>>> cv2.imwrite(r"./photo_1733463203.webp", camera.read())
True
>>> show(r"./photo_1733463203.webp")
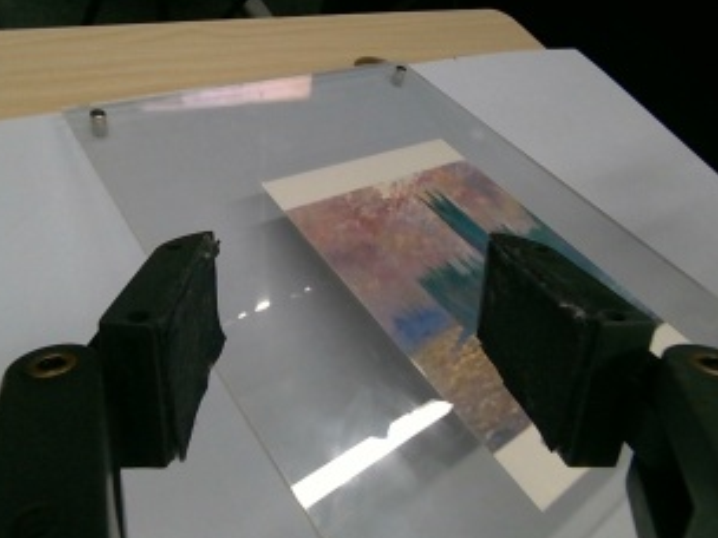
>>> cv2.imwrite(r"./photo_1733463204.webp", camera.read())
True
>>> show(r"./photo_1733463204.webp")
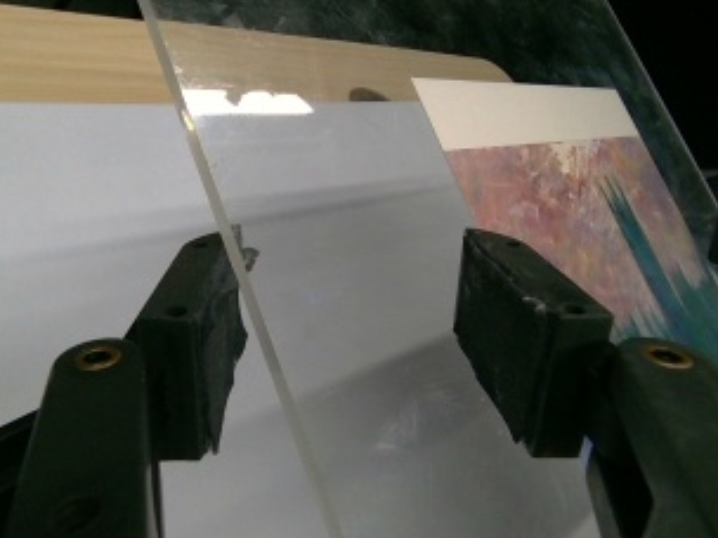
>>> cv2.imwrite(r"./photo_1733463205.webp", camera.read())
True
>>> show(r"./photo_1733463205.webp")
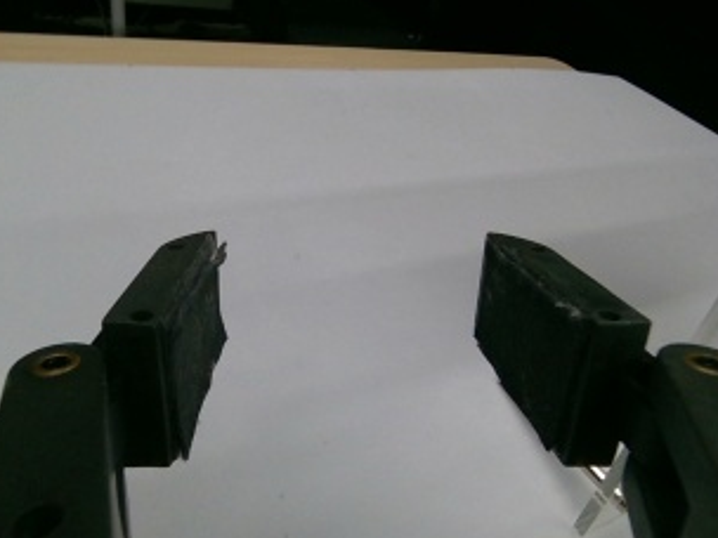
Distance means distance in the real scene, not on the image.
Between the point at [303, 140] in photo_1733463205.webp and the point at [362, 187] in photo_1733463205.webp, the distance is 6.3 cm.
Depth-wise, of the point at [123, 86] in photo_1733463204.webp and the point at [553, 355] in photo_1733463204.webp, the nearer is the point at [553, 355] in photo_1733463204.webp.
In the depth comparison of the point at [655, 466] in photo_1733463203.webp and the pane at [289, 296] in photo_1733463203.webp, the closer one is the point at [655, 466] in photo_1733463203.webp.
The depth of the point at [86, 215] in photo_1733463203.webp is 23.4 cm.
